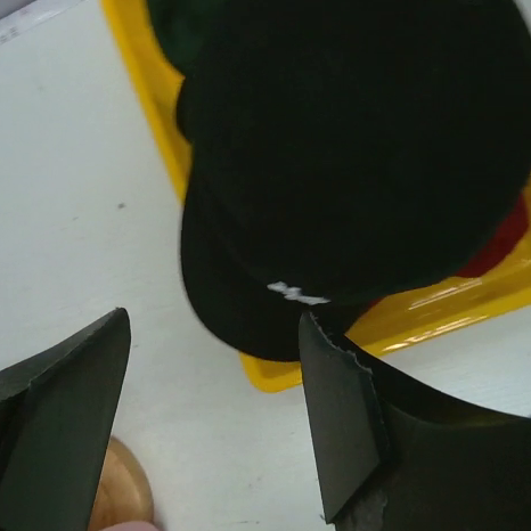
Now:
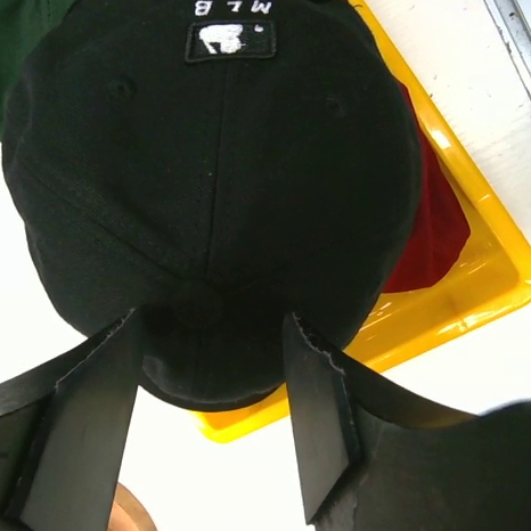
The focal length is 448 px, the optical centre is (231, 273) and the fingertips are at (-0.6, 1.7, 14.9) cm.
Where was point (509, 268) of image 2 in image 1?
out of view
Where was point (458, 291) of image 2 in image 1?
[509, 279]
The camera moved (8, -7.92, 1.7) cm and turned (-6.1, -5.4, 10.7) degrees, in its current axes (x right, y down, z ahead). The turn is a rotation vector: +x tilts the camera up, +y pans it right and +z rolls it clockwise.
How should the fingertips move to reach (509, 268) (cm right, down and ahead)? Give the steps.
In image 1: out of view, so can't triangulate
Depth by eye ≈ 24.3 cm
Right of the camera ≈ 15.3 cm
Down from the camera ≈ -0.3 cm
From the fingertips = (right, down, depth) - fingertips = (15.3, -0.3, 24.3) - (-0.6, 1.7, 14.9) = (15.9, -2.0, 9.4) cm
Between the fingers? no
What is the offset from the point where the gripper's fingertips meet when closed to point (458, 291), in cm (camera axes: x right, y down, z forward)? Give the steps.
In image 1: (509, 279)
Lens distortion: small
Corrected for the turn = (509, 279) rotated by (6.1, 5.4, -10.7) degrees = (566, 170)
Disparity in y = 170 - 291 = -121 px
Pixels from centre = 170 - 273 = -103 px
Depth = (focal length × move down - pixels from centre × move ahead) / disparity = (448 × (-7.92) - (-103) × 1.7) / (-121) = (-3548.16 - (-175.1)) / (-121) = -3373.06 / (-121) = 27.9 cm
Right of the camera ≈ 14.3 cm
Down from the camera ≈ 1.1 cm
From the fingertips = (right, down, depth) - fingertips = (14.3, 1.1, 27.9) - (-0.6, 1.7, 14.9) = (14.9, -0.6, 13.0) cm
Between the fingers? no
